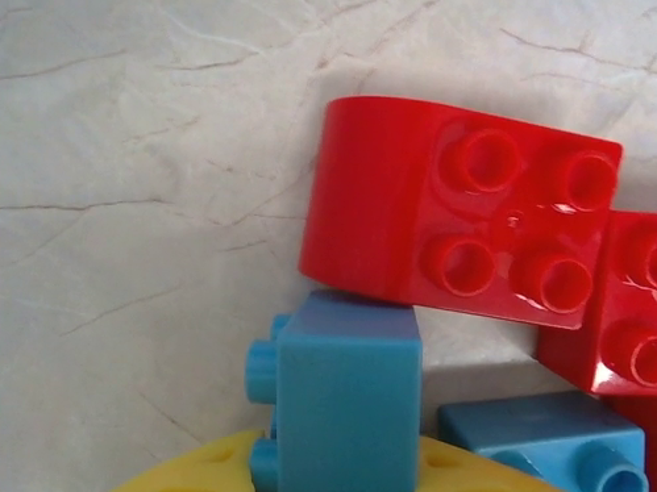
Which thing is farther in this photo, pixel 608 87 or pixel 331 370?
pixel 608 87

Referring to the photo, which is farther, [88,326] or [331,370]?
[88,326]

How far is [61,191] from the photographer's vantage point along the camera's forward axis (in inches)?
3.68

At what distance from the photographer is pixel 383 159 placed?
83 mm

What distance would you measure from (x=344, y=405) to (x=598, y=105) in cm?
7.8

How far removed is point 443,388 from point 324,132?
0.06 meters

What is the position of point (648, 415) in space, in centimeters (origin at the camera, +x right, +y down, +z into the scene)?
(5.8, 3.1, 9.1)

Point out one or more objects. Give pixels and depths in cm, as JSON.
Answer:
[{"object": "smaller blue brick", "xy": [537, 440], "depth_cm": 8.6}, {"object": "red brick", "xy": [457, 216], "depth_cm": 8.3}, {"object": "light blue brick", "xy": [349, 413], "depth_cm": 6.5}]

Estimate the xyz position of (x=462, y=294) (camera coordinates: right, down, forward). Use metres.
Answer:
(0.021, 0.007, 0.080)

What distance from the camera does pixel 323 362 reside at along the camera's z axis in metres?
0.07

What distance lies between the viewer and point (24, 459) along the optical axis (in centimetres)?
9.7

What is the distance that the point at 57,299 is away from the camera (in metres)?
0.10

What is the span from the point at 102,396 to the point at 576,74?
11.0cm

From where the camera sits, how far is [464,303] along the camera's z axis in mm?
82

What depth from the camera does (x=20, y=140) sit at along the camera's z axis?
92 millimetres

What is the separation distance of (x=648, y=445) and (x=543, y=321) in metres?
0.03

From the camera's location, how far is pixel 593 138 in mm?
82

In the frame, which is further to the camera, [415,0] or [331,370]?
[415,0]
